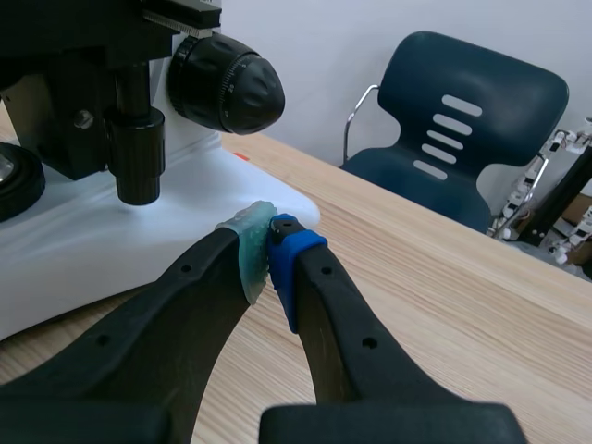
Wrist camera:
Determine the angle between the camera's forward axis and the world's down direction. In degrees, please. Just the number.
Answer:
51
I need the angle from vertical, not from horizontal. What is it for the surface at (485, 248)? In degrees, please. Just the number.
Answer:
90
